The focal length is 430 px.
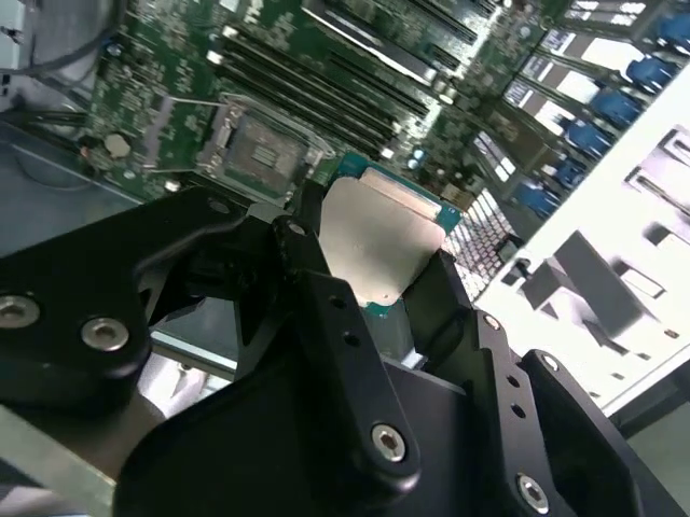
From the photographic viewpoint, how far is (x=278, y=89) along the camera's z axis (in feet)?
1.10

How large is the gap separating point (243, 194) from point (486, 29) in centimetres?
23.6

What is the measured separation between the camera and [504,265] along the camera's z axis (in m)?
0.24

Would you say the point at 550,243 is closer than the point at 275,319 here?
No

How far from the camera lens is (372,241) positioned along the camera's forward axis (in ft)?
0.47

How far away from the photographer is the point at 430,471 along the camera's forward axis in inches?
2.70

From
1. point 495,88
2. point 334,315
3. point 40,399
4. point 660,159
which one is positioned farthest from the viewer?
point 660,159

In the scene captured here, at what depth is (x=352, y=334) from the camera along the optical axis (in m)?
0.08

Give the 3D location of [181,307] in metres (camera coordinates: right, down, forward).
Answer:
(-0.038, 0.012, 0.099)

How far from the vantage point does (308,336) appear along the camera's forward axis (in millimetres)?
78

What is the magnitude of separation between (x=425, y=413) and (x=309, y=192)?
0.08m

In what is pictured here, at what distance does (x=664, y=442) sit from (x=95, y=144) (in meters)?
2.23

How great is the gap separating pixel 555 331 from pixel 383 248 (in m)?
0.42

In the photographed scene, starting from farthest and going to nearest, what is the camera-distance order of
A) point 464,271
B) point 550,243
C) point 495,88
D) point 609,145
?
point 495,88
point 464,271
point 550,243
point 609,145

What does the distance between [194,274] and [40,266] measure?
3.7 cm

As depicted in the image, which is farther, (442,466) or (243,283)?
(243,283)

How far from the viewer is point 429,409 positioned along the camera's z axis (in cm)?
8.2

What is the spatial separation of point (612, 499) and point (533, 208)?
196 millimetres

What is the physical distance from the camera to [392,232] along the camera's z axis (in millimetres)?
140

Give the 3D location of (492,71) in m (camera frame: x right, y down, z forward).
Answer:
(0.114, -0.142, 0.325)

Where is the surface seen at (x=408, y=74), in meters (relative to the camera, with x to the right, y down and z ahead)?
(0.040, -0.113, 0.265)

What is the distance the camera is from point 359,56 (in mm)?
322

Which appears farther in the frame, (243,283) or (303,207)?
(303,207)
